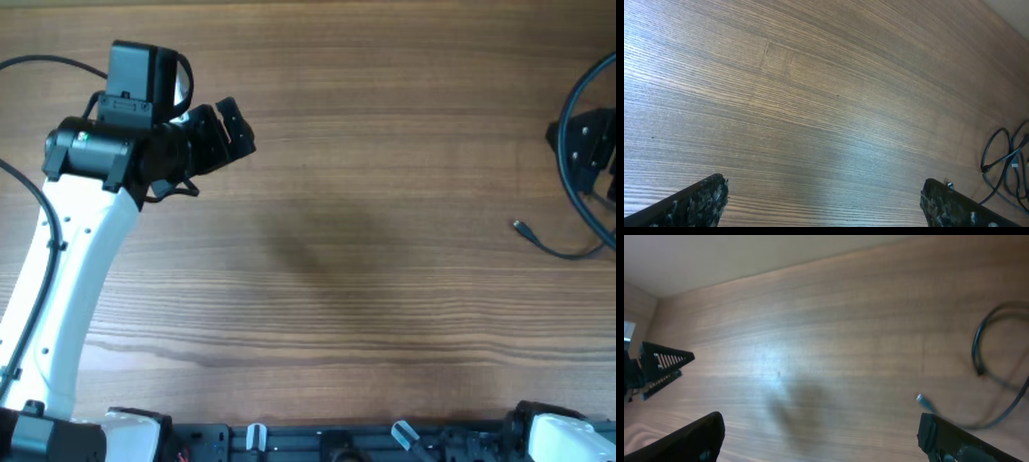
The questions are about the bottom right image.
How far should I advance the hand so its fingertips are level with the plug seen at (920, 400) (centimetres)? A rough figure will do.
roughly 28 centimetres
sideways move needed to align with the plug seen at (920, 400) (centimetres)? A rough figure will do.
right: 20 centimetres
